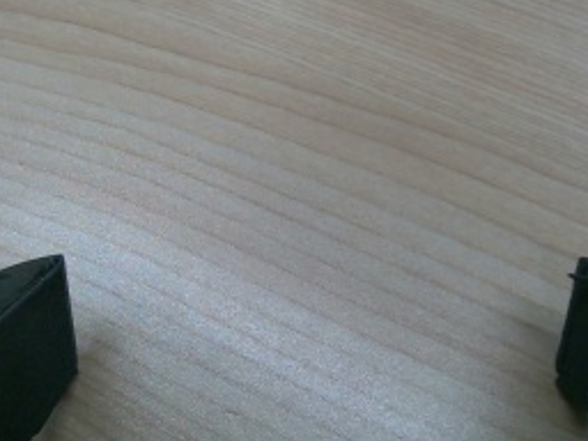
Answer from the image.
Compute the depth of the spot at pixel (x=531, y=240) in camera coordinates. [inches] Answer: About 4.5 in
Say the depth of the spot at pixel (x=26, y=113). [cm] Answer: About 12.5 cm
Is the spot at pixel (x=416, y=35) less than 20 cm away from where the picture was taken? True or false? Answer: True
